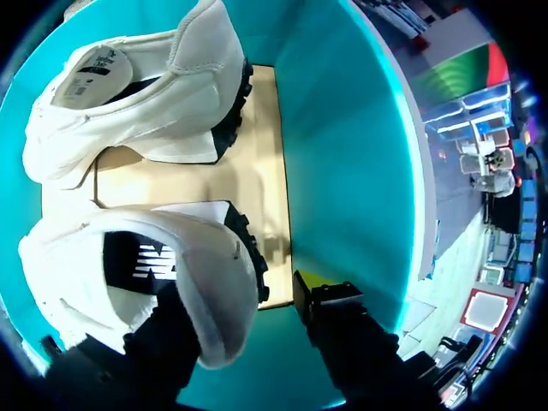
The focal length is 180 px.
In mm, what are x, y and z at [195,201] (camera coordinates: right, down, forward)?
(-67, -3, 159)

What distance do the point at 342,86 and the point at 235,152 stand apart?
11.6 centimetres

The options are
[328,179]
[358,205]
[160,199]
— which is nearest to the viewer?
[358,205]

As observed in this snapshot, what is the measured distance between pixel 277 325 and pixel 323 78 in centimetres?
20.1

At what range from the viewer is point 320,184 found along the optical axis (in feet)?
0.382

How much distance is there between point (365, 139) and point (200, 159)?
5.07 inches

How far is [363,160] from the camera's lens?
0.075m

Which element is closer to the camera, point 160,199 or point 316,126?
point 316,126

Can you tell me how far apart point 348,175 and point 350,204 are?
15 millimetres

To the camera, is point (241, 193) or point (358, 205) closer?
point (358, 205)

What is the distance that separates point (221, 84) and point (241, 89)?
0.065 ft

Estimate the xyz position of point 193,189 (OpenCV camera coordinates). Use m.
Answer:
(-0.069, -0.014, 0.158)

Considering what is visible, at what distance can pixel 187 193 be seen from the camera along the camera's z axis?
15.7 cm

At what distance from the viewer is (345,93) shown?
0.077 m

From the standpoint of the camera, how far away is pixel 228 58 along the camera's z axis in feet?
0.223

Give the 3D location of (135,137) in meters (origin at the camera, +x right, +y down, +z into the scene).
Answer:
(-0.086, -0.044, 0.090)

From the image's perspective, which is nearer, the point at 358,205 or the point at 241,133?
the point at 358,205

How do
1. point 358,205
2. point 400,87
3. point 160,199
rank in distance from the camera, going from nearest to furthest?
point 400,87 < point 358,205 < point 160,199

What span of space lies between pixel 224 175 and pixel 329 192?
0.099 m

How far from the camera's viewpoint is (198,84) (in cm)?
7.1

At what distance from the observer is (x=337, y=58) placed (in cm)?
7.3

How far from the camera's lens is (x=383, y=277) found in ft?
0.210

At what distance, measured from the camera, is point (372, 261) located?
0.072 m
